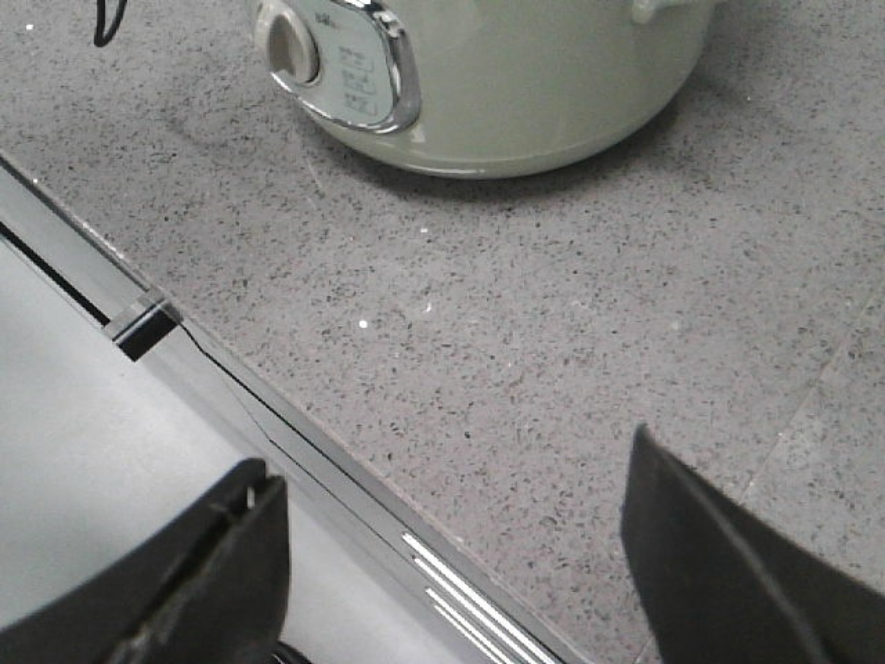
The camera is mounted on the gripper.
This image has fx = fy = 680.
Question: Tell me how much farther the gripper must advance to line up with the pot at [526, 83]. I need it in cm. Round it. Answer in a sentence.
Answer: The approach-axis offset between the TCP and the pot at [526, 83] is 21 centimeters.

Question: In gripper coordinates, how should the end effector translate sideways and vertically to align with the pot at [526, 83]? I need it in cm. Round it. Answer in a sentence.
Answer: To line the gripper up with the pot at [526, 83] in its own frame, it should move 3 centimeters right and 6 centimeters up.

